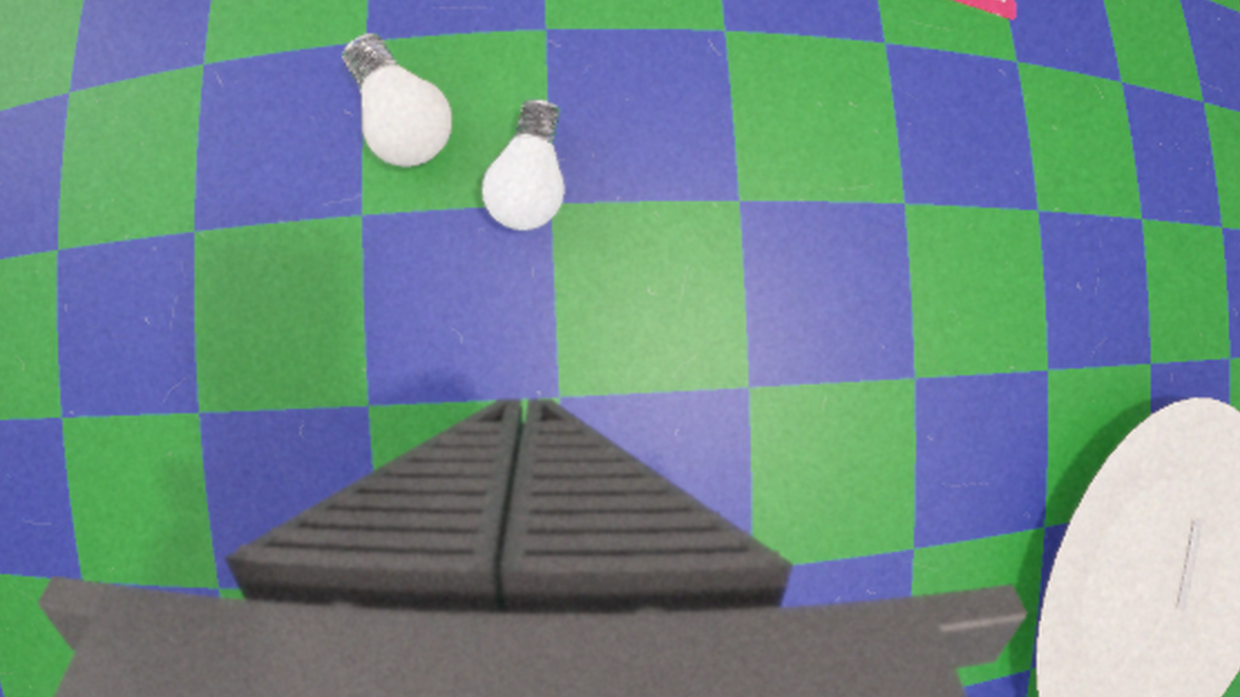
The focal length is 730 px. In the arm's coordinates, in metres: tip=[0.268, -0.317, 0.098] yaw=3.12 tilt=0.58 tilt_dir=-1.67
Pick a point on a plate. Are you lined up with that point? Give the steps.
Plate: pixel (1129, 584)
Where the gripper would land: (534, 387)
Gap right in the picture: about 0.235 m
Gap up in the picture: about -0.083 m
Picture right, in the arm's axes = (cos(yaw), sin(yaw)) = (cos(3.12), sin(3.12)) = (-1.000, 0.022)
Picture up, in the arm's axes = (-sin(yaw), cos(yaw)) = (-0.022, -1.000)
Move = gap right * picture right + gap up * picture up = 0.235 * (-1.000, 0.022) + (-0.083) * (-0.022, -1.000) = (-0.233, 0.088) m
New position = tip + move = (0.268, -0.317) + (-0.233, 0.088) = (0.035, -0.229) m
Distance to move = sqrt((-0.233)^2 + 0.088^2) = 0.249 m
Lined up (within 0.02 m)? 0.249 >= 0.02, so no
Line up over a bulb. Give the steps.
Bulb: pixel (526, 170)
Where the gripper would land: (534, 387)
Gap right in the picture: about -0.002 m
Gap up in the picture: about 0.060 m
Picture right, in the arm's axes = (cos(yaw), sin(yaw)) = (cos(3.12), sin(3.12)) = (-1.000, 0.022)
Picture up, in the arm's axes = (-sin(yaw), cos(yaw)) = (-0.022, -1.000)
Move = gap right * picture right + gap up * picture up = -0.002 * (-1.000, 0.022) + 0.060 * (-0.022, -1.000) = (0.001, -0.060) m
New position = tip + move = (0.268, -0.317) + (0.001, -0.060) = (0.269, -0.377) m
Distance to move = sqrt(0.001^2 + (-0.060)^2) = 0.060 m
Already lined up (within 0.02 m)? 0.060 >= 0.02, so no
